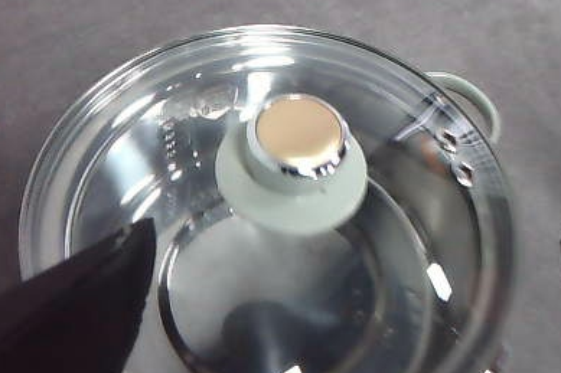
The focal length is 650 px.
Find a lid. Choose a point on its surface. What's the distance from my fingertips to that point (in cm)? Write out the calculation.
Where the fingertips would meet: pixel (362, 236), depth: about 13.3 cm
Lid: pixel (320, 193), depth: about 30.0 cm
Forward = object depth - fingertip depth = 30.0 - 13.3 = 16.7 cm
Right of the fingertips: about -1.9 cm
Down from the fingertips: about 1.4 cm
Distance = sqrt(forward^2 + right^2 + down^2) = sqrt(16.7^2 + (-1.9)^2 + 1.4^2) = 16.9 cm
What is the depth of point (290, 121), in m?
0.296
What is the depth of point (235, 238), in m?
0.417
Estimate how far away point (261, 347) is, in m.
0.388
